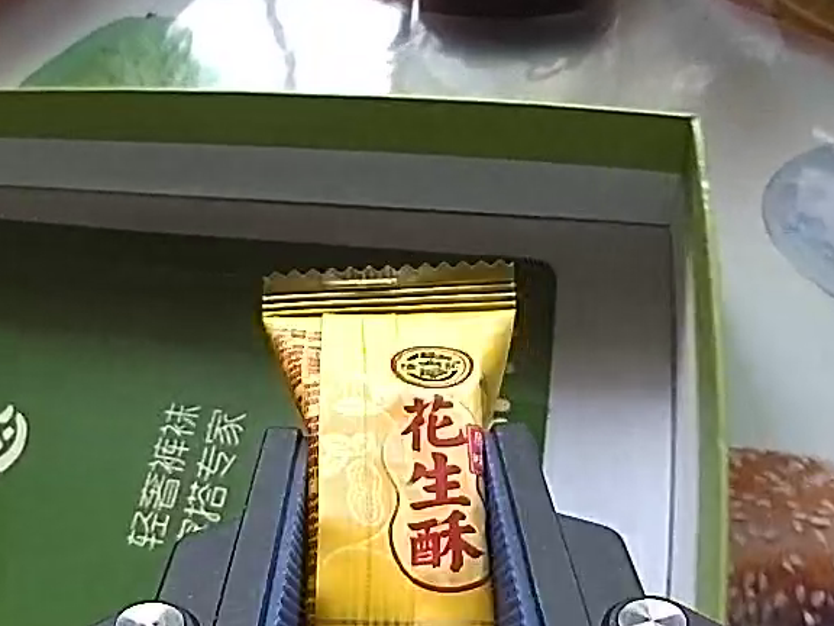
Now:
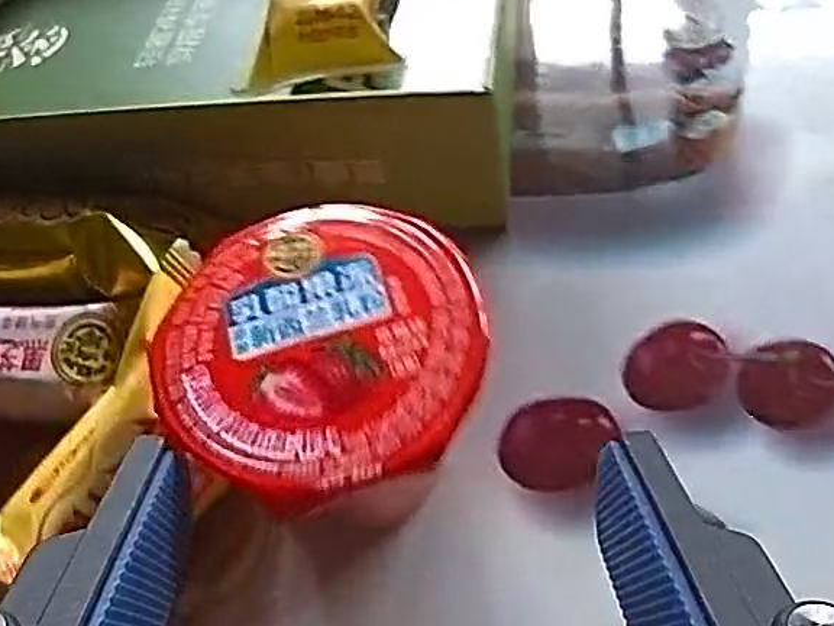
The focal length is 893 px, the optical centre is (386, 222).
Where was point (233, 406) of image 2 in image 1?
out of view
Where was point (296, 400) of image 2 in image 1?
out of view
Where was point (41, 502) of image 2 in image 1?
out of view
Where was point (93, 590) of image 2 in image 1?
on the gripper
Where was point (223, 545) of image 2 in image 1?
out of view
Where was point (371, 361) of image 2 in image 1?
out of view
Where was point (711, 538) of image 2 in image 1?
on the gripper
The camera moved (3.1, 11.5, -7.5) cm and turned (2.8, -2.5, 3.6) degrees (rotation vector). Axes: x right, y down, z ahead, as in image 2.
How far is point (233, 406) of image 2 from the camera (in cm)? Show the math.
In image 1: out of view, so can't triangulate
Depth ≈ 11.5 cm
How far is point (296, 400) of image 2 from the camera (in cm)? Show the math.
In image 1: out of view, so can't triangulate
Depth ≈ 11.4 cm
